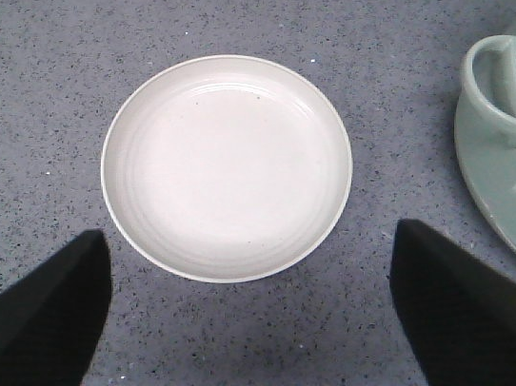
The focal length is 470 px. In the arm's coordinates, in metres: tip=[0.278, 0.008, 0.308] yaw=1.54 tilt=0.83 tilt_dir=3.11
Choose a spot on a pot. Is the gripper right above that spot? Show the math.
Pot: pixel (509, 112)
Going straight down, the gripper lands at: (242, 330)
Error right in the picture ≈ 0.165 m
Error up in the picture ≈ 0.120 m
Picture right, in the arm's axes = (cos(yaw), sin(yaw)) = (cos(1.54), sin(1.54)) = (0.031, 1.000)
Picture up, in the arm's axes = (-sin(yaw), cos(yaw)) = (-1.000, 0.031)
Move = error right × picture right + error up × picture up = 0.165 × (0.031, 1.000) + 0.120 × (-1.000, 0.031) = (-0.115, 0.169) m
Goal = tip + move = (0.278, 0.008) + (-0.115, 0.169) = (0.163, 0.177) m
Distance to move = √((-0.115)² + 0.169²) = 0.204 m
Lined up (within 0.02 m)? 0.204 ≥ 0.02, so no
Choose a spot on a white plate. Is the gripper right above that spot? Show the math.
White plate: pixel (226, 171)
Going straight down, the gripper lands at: (242, 330)
Error right in the picture ≈ -0.014 m
Error up in the picture ≈ 0.119 m
Picture right, in the arm's axes = (cos(yaw), sin(yaw)) = (cos(1.54), sin(1.54)) = (0.031, 1.000)
Picture up, in the arm's axes = (-sin(yaw), cos(yaw)) = (-1.000, 0.031)
Move = error right × picture right + error up × picture up = -0.014 × (0.031, 1.000) + 0.119 × (-1.000, 0.031) = (-0.119, -0.010) m
Goal = tip + move = (0.278, 0.008) + (-0.119, -0.010) = (0.159, -0.002) m
Distance to move = √((-0.119)² + (-0.010)²) = 0.119 m
Lined up (within 0.02 m)? 0.119 ≥ 0.02, so no
